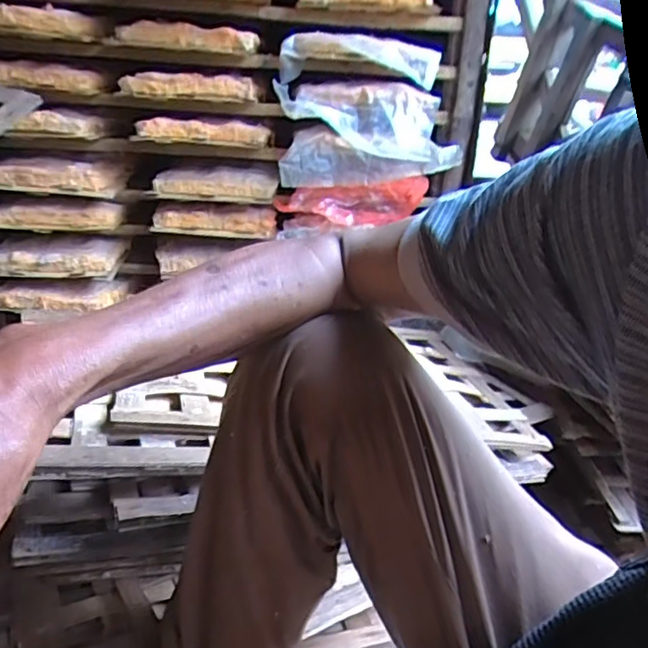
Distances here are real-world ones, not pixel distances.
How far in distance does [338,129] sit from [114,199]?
42.3 cm

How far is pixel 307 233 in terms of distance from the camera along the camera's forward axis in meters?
1.06

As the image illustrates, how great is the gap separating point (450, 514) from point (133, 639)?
15.59 inches

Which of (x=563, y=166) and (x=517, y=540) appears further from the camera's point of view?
(x=517, y=540)

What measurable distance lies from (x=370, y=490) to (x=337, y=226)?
0.74 m

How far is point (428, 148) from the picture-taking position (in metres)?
1.04

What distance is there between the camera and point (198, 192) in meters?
1.06

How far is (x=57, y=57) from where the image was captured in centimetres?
99.7

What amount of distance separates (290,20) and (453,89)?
0.32 m

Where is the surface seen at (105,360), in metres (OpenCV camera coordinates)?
(-0.104, 0.017, 0.278)

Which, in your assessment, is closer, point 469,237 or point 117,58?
point 469,237

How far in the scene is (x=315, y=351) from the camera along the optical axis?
376mm

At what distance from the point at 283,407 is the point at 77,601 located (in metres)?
0.41

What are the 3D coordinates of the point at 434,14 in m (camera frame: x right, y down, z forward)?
(0.191, -0.533, 1.009)

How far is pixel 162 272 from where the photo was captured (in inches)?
44.02

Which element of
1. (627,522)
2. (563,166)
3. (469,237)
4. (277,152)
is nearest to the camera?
(563,166)

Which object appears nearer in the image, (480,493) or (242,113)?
(480,493)

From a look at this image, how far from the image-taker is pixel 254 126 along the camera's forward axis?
1.03 m

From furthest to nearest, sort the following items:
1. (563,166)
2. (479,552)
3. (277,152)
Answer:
(277,152) → (479,552) → (563,166)

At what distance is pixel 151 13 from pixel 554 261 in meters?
0.89

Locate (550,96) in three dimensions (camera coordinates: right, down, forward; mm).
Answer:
(730, -733, 1882)

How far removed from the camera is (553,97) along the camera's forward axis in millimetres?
1841

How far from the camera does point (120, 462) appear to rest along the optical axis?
0.53 meters
